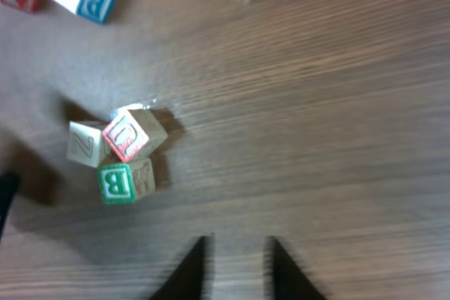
- What forward distance along the gripper's pointing direction separates the fingertips from the cube seen at (127,182)? A rough figure will do.
- 10 centimeters along the approach axis.
- Operator question: is the cube seen at (127,182) to the gripper's left in this view? (yes/no)
- Yes.
